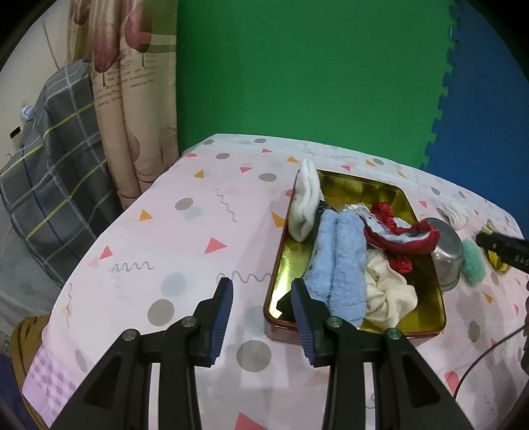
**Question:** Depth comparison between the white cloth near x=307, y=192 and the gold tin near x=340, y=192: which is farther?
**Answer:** The gold tin is farther.

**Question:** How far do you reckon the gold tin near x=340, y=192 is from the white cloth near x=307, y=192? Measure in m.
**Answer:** About 0.11 m apart.

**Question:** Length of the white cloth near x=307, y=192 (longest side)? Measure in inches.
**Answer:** About 4 in, I think.

